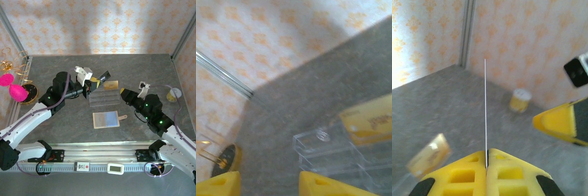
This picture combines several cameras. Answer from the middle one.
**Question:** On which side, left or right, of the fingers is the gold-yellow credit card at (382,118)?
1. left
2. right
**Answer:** 2

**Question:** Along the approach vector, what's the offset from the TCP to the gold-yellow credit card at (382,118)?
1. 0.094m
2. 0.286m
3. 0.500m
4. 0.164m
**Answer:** 4

